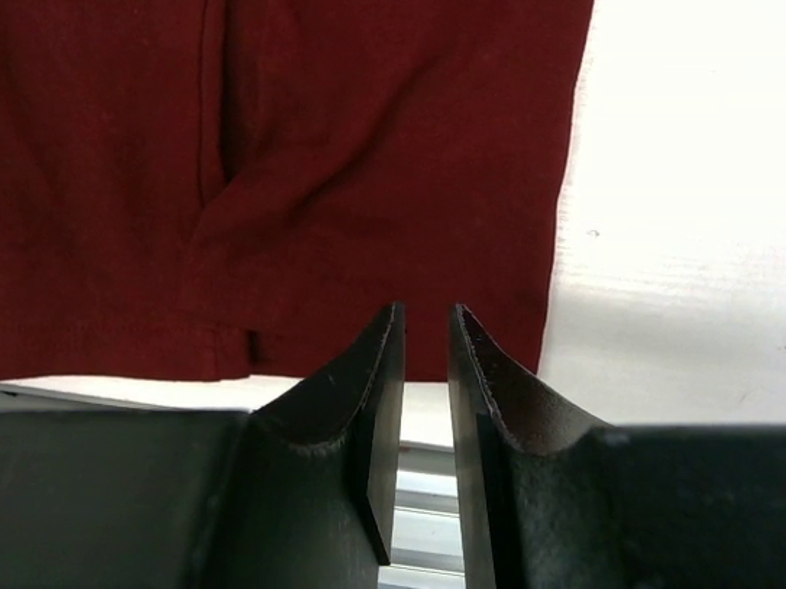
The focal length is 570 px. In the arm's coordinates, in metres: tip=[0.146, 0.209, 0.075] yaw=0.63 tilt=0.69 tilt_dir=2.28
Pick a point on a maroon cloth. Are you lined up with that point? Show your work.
Maroon cloth: pixel (255, 117)
Spot straight below the gripper: (437, 267)
Offset right in the image ≈ -0.062 m
Offset up in the image ≈ 0.054 m
Image right, in the arm's axes = (cos(yaw), sin(yaw)) = (cos(0.63), sin(0.63)) = (0.808, 0.589)
Image up, in the arm's axes = (-sin(yaw), cos(yaw)) = (-0.589, 0.808)
Move = offset right × image right + offset up × image up = -0.062 × (0.808, 0.589) + 0.054 × (-0.589, 0.808) = (-0.082, 0.007) m
New position = tip + move = (0.146, 0.209) + (-0.082, 0.007) = (0.064, 0.216) m
Distance to move = √((-0.082)² + 0.007²) = 0.082 m
Lined up (within 0.02 m)? 0.082 ≥ 0.02, so no
